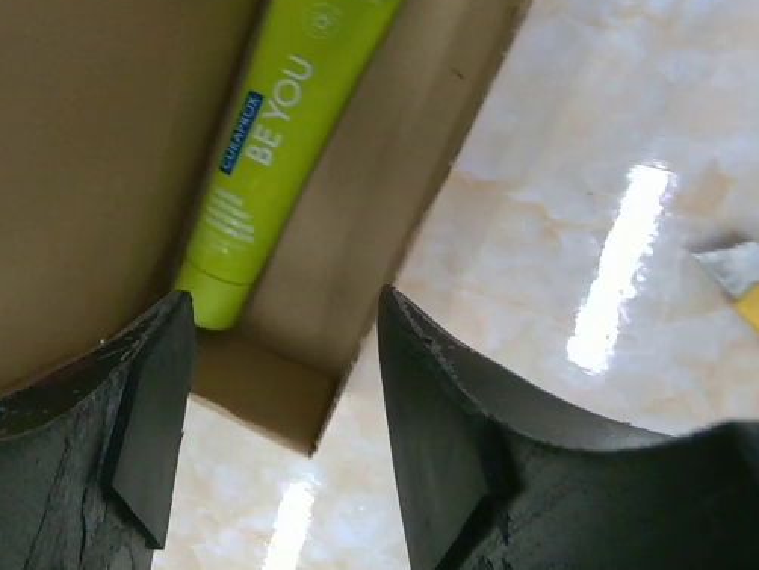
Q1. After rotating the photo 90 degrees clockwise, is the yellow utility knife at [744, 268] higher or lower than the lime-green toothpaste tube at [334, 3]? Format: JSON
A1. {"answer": "lower"}

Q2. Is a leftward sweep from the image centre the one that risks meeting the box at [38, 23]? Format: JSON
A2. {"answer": "yes"}

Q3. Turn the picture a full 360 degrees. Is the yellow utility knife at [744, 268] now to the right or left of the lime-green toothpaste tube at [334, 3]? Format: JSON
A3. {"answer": "right"}

